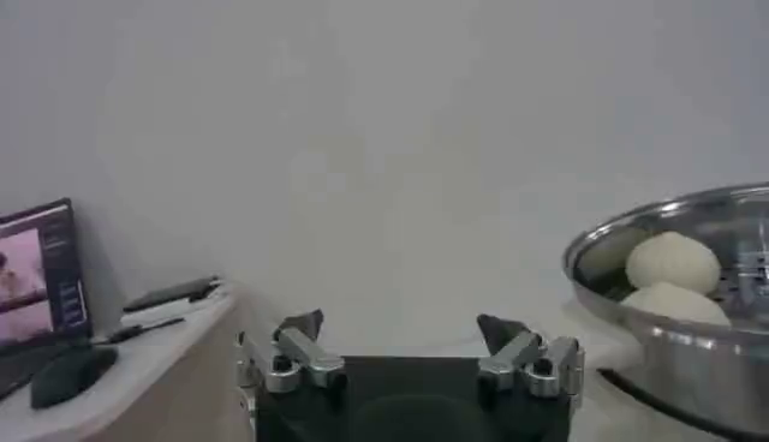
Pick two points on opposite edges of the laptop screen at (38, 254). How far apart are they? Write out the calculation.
Physical size ≈ 23.1 cm
Endpoints: (34, 208), (46, 336)
Size in pixels = √((46 - 34)² + (336 - 208)²) = 129 px
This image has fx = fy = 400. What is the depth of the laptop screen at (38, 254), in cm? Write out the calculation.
Depth = focal length · physical size / size in pixels = 400 · 23.1 / 129 = 71.6 cm
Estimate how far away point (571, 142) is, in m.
0.636
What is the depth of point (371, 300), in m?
0.721
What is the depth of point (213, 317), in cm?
62.9
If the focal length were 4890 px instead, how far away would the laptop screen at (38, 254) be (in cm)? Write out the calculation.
Depth = focal length · physical size / size in pixels = 4890 · 23.1 / 129 = 875.7 cm
